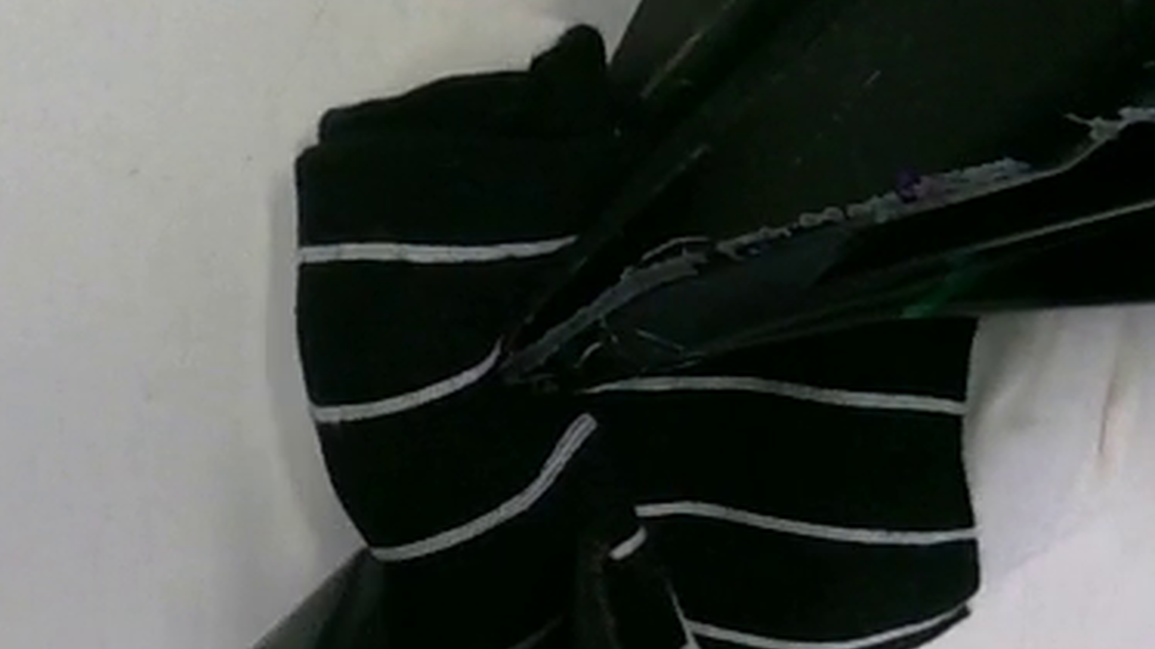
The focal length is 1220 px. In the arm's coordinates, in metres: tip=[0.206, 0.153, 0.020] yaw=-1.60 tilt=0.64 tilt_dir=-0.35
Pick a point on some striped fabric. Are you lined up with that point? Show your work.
Striped fabric: pixel (785, 483)
Spot straight below the gripper: (482, 574)
Gap right in the image ≈ 0.040 m
Gap up in the image ≈ 0.009 m
Image right, in the arm's axes = (cos(yaw), sin(yaw)) = (cos(-1.60), sin(-1.60)) = (-0.029, -1.000)
Image up, in the arm's axes = (-sin(yaw), cos(yaw)) = (1.000, -0.029)
Move = gap right · image right + gap up · image up = 0.040 · (-0.029, -1.000) + 0.009 · (1.000, -0.029) = (0.008, -0.040) m
Goal = tip + move = (0.206, 0.153) + (0.008, -0.040) = (0.214, 0.113) m
Length of the move = √(0.008² + (-0.040)²) = 0.041 m
Lined up (within 0.02 m)? 0.041 ≥ 0.02, so no
